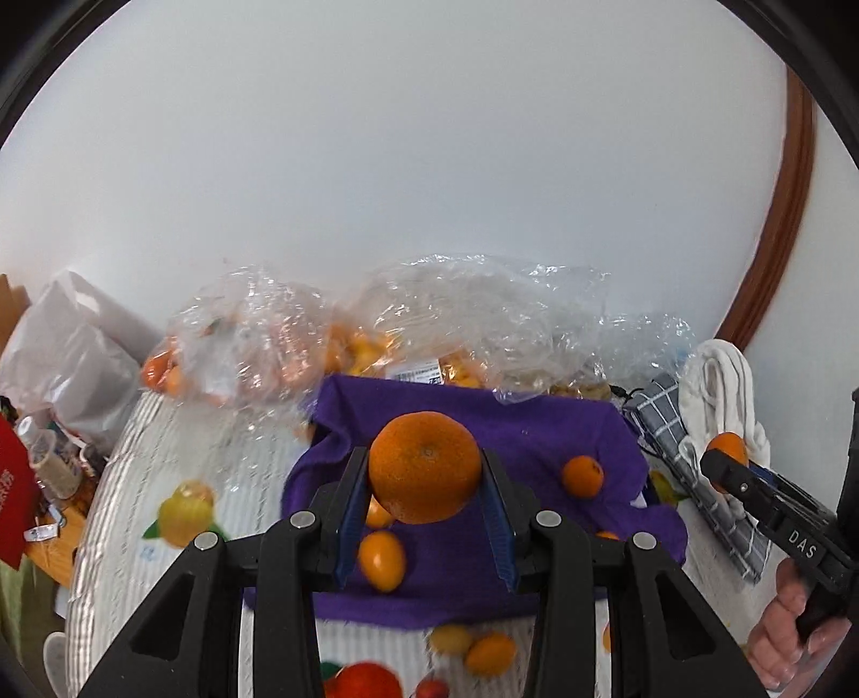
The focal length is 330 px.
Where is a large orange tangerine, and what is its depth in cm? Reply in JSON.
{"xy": [424, 466], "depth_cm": 10.2}
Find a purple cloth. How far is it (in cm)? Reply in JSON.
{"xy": [537, 430], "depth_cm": 33.8}
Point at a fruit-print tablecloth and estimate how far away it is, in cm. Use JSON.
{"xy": [177, 484], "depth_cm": 21.7}
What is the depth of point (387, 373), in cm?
33.0
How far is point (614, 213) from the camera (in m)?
0.335
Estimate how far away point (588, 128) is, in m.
0.265
